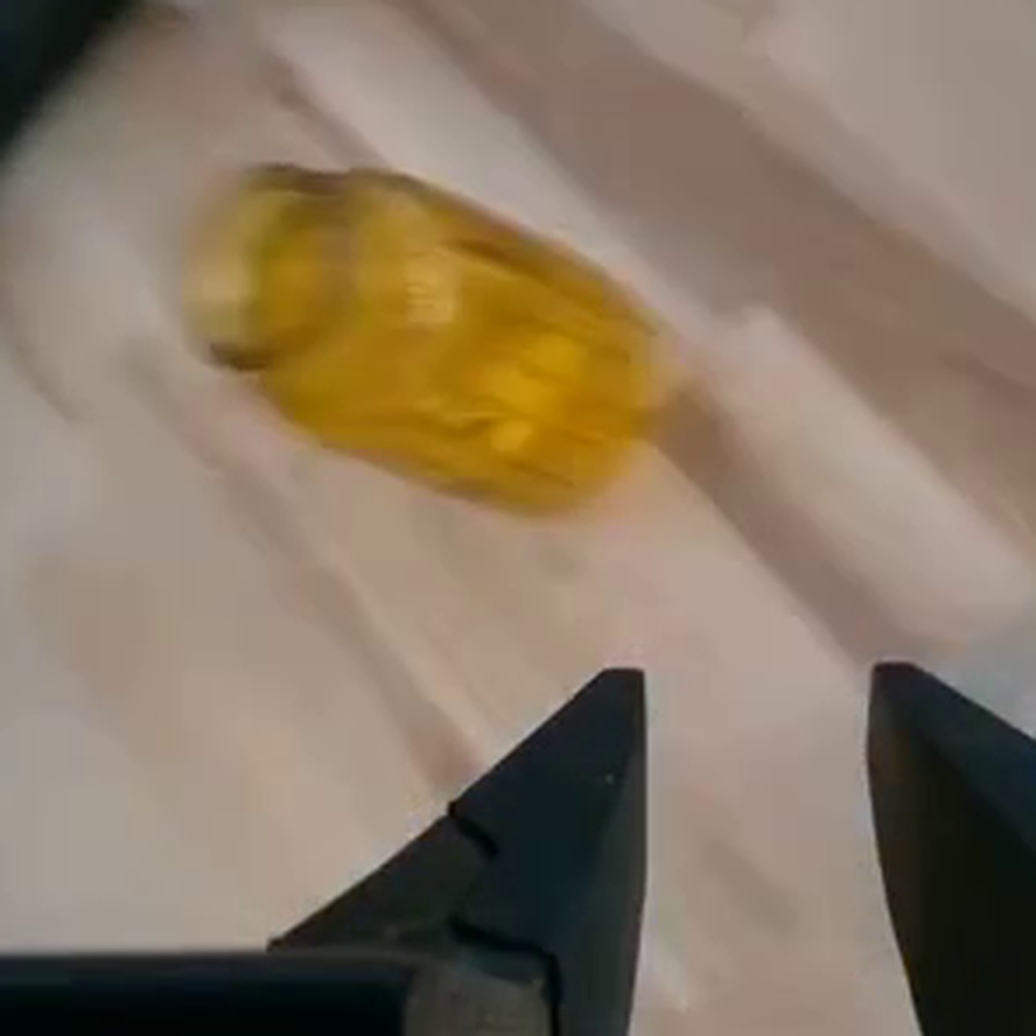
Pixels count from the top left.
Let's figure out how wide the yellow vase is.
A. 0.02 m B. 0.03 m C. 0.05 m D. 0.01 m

C

